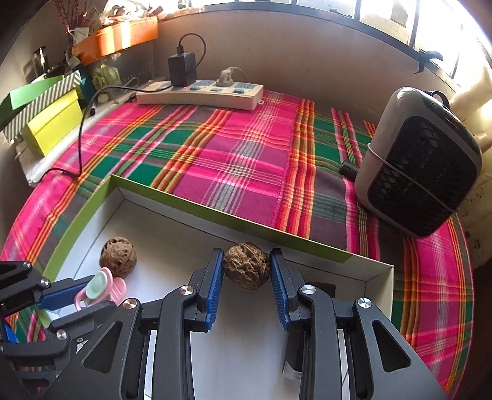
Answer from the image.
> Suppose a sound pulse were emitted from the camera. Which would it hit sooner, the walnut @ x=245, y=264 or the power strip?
The walnut.
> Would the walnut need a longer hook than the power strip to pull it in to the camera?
No.
